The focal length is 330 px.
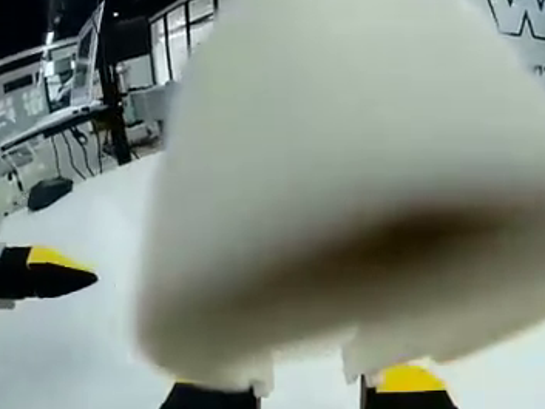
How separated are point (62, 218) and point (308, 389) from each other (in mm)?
419

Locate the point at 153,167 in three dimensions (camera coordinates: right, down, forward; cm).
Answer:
(-21.8, -6.7, 56.6)

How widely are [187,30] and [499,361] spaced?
19.415 feet

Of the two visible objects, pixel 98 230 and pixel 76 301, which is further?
pixel 98 230

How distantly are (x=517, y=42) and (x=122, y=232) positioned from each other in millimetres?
2716

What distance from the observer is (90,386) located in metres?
0.158

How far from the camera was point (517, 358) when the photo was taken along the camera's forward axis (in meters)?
0.134

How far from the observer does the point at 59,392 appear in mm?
150

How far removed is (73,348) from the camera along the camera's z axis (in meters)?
0.188

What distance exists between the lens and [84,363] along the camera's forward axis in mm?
175

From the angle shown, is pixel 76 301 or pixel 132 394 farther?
pixel 76 301

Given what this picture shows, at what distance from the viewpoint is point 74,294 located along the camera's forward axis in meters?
0.246

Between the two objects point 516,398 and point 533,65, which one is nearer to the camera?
point 516,398

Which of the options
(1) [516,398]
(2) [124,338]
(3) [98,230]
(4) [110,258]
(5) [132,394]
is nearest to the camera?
(1) [516,398]

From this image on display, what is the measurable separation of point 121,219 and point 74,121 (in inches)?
17.69

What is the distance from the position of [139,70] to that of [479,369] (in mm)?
5966

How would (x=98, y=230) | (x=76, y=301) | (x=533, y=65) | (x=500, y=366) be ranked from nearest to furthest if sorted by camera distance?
1. (x=500, y=366)
2. (x=76, y=301)
3. (x=98, y=230)
4. (x=533, y=65)

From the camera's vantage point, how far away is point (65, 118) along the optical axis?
2.027 ft

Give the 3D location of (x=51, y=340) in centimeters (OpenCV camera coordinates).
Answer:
(-17.3, 10.2, 19.4)

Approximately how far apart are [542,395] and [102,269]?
354 mm

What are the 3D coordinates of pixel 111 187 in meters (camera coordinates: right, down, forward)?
(-0.269, -0.029, 0.499)

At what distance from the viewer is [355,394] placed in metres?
0.144

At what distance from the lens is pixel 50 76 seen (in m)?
4.286
